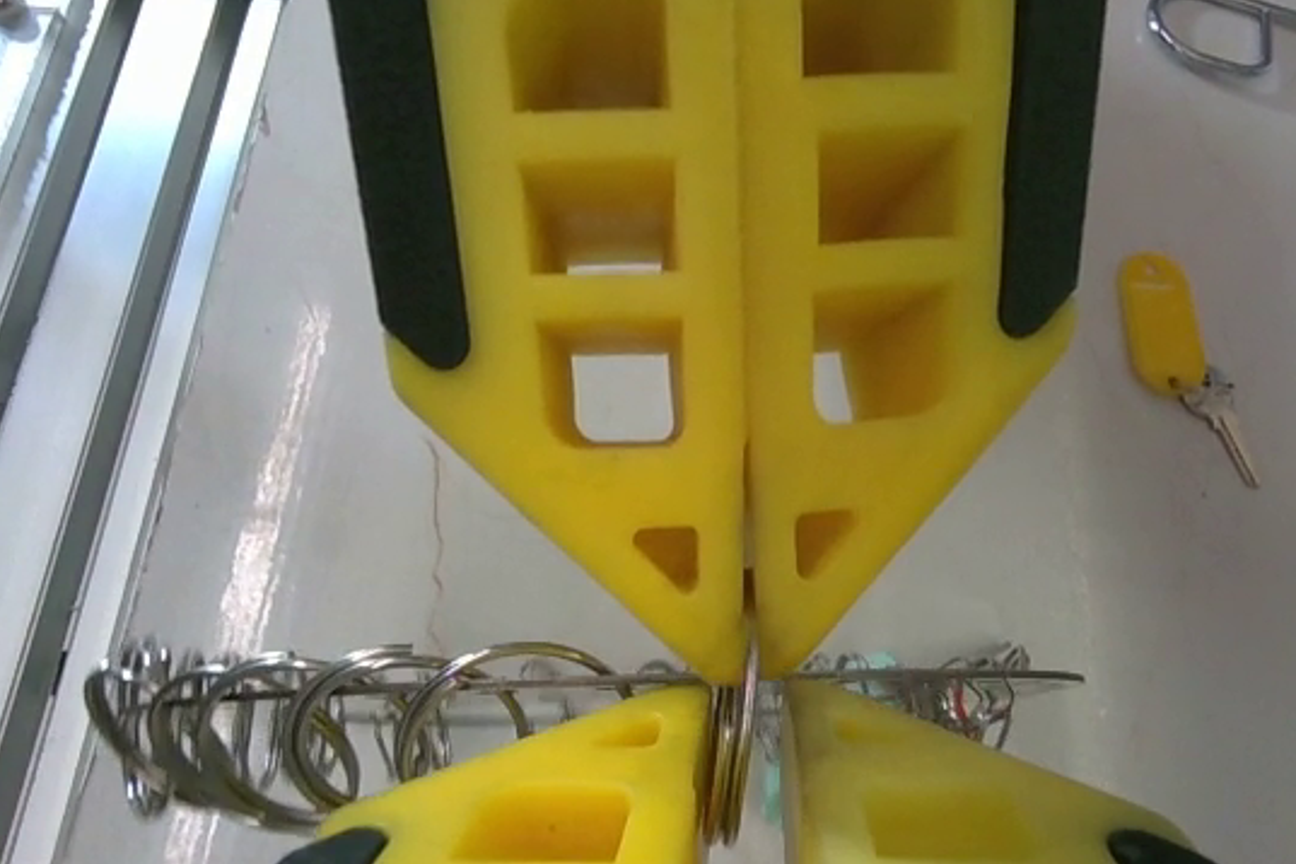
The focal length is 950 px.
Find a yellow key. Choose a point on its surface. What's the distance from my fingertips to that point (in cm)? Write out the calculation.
Where the fingertips would meet: pixel (749, 730), depth ≈ 9.4 cm
Yellow key: pixel (1152, 281), depth ≈ 29.1 cm
Ahead = object depth - fingertip depth = 29.1 - 9.4 = 19.7 cm
Right of the fingertips ≈ 12.7 cm
Down from the fingertips ≈ -6.7 cm
Distance = sqrt(ahead^2 + right^2 + down^2) = sqrt(19.7^2 + 12.7^2 + (-6.7)^2) = 24.4 cm
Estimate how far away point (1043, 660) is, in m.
0.249
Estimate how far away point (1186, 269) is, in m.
0.299
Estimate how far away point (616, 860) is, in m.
0.061
